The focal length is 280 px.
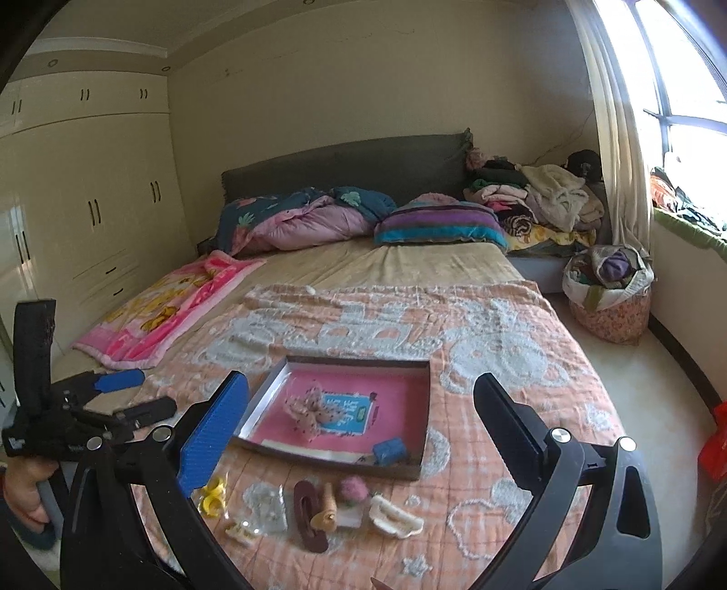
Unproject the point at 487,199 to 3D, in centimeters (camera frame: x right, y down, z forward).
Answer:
(75.0, -59.0, 146.5)

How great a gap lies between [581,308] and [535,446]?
1.550 m

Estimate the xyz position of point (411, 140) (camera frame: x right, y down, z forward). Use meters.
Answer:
(0.394, -1.245, 1.928)

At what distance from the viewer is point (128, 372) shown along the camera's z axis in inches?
8.14

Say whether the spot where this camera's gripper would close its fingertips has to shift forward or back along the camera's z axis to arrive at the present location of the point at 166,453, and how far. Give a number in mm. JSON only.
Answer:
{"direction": "back", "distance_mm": 70}

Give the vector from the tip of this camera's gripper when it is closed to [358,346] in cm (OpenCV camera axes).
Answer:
(-0.8, 7.4, 50.7)

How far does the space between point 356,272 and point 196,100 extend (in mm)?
2729

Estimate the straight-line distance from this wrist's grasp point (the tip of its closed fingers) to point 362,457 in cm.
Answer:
30.9

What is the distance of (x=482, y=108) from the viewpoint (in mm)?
1705

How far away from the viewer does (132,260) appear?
6.280ft

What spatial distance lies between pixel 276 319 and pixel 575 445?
31.43 inches

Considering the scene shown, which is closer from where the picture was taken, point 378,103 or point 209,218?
point 378,103

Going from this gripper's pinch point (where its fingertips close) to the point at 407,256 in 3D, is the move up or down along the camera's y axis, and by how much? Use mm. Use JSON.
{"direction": "up", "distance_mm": 213}

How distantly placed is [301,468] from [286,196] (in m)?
1.520

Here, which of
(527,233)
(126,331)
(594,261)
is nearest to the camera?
(126,331)

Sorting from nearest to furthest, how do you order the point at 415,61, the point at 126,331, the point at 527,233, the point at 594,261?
the point at 126,331
the point at 594,261
the point at 527,233
the point at 415,61

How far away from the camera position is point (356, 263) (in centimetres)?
115.1

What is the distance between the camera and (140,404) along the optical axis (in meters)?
0.141

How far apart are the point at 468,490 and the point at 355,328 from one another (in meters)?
0.483

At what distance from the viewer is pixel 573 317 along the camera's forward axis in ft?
4.132

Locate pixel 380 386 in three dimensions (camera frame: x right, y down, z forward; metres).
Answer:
(0.034, 0.164, 0.501)

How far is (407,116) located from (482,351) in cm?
207.8

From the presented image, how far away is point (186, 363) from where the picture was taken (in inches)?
24.78

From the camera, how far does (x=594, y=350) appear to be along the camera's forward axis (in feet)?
3.379

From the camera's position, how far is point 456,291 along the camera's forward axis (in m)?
0.790

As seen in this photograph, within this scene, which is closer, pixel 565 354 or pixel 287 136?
pixel 565 354

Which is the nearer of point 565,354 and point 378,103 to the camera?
point 565,354
